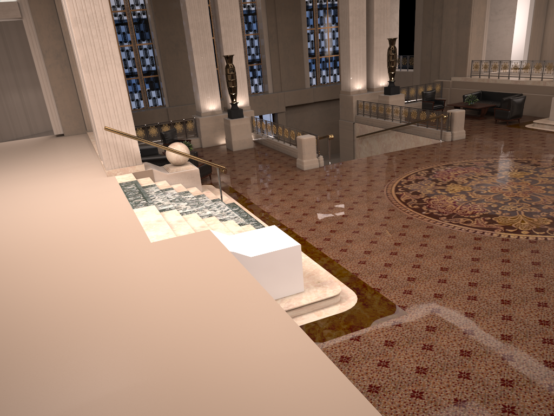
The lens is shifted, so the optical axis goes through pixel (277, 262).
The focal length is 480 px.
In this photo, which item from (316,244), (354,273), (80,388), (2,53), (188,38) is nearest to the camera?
(80,388)

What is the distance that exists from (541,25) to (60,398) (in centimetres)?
2394

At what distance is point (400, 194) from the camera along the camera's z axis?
9.93 m

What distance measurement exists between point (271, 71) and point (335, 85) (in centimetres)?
352

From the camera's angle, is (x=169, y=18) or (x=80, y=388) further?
(x=169, y=18)

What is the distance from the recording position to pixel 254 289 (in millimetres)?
4617

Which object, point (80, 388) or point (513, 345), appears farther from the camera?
point (513, 345)

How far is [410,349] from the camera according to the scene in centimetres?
513

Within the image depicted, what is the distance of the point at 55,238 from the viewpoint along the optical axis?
6.40 m

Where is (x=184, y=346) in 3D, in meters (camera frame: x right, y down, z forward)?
(-0.75, 0.68, 3.84)

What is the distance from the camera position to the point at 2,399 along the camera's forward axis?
343 cm

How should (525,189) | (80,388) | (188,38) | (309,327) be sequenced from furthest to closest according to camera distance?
(188,38) > (525,189) > (309,327) > (80,388)

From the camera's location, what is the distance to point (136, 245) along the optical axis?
594cm

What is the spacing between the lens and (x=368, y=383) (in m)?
4.70

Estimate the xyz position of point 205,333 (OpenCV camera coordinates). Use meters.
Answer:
(-0.60, 0.59, 3.99)

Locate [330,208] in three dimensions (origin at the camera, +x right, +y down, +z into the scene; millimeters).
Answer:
(1071, -1083, 9480)

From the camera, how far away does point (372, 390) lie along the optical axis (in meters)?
4.61

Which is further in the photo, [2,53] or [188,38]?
[2,53]

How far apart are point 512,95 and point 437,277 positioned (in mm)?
13177

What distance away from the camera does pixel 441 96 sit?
19.7m

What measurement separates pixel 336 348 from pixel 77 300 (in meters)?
2.75

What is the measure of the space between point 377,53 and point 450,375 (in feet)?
52.2

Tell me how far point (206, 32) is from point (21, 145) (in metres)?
6.60
